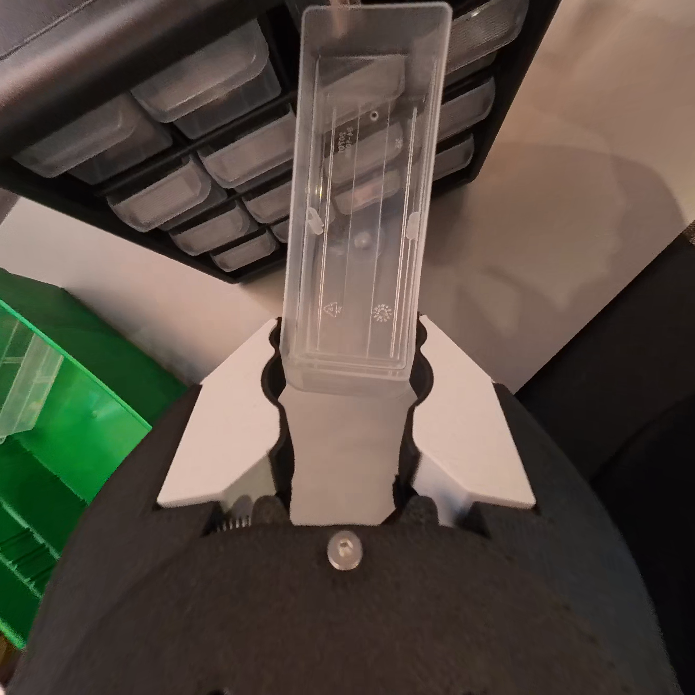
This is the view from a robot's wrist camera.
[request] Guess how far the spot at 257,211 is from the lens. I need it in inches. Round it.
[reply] Around 8 inches.
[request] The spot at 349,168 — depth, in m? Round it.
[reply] Somewhere near 0.13 metres.
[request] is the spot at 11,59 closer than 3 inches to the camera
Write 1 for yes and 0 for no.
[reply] 0
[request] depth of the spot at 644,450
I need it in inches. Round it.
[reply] 10 inches from the camera.
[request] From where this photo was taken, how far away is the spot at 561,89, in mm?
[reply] I'd say 271 millimetres.
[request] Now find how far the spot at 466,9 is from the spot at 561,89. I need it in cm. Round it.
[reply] They're about 22 centimetres apart.
